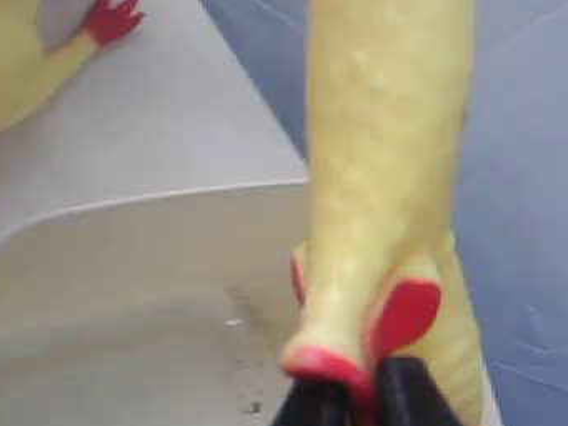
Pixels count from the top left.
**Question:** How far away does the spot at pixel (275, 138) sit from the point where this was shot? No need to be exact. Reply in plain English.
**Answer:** In this image, the depth of the spot at pixel (275, 138) is roughly 56 cm.

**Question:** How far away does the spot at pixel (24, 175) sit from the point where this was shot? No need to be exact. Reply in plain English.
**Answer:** In this image, the depth of the spot at pixel (24, 175) is roughly 43 cm.

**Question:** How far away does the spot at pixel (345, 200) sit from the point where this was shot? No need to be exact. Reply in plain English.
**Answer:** In this image, the depth of the spot at pixel (345, 200) is roughly 11 cm.

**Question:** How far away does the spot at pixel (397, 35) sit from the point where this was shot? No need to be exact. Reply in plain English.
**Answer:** In this image, the depth of the spot at pixel (397, 35) is roughly 10 cm.

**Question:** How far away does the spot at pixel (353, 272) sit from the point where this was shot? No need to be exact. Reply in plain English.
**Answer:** In this image, the depth of the spot at pixel (353, 272) is roughly 11 cm.

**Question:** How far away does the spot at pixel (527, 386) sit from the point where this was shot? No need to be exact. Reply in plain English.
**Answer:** In this image, the depth of the spot at pixel (527, 386) is roughly 73 cm.

